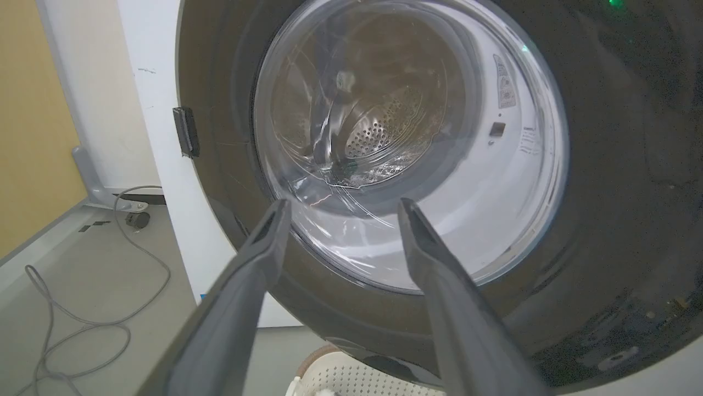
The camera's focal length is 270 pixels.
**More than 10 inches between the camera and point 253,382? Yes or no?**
yes

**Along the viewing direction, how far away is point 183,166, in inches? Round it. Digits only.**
15

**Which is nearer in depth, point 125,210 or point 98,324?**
point 98,324

